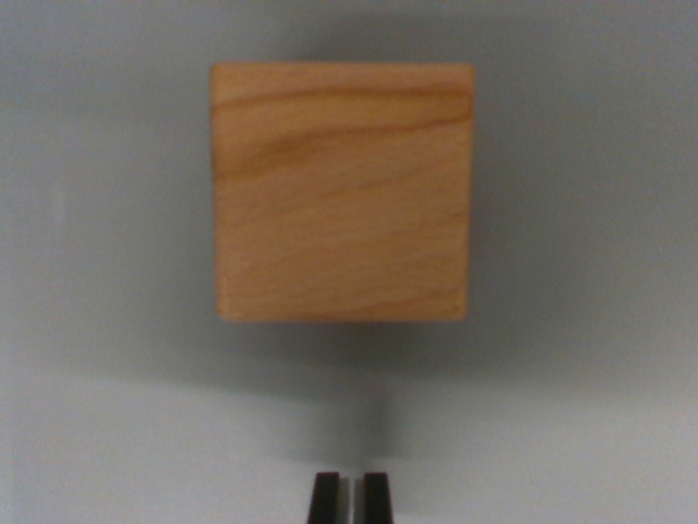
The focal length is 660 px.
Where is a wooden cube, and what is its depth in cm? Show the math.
Position in the image: (343, 191)
Opposite edges: (214, 191), (471, 191)
Size in pixels = 471 - 214 = 257 px
Actual size ≈ 4.4 cm
Depth = focal length · actual size / size in pixels = 660 · 4.4 / 257 = 11.3 cm
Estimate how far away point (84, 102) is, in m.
0.151
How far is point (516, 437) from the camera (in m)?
0.161
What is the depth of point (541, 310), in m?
0.159
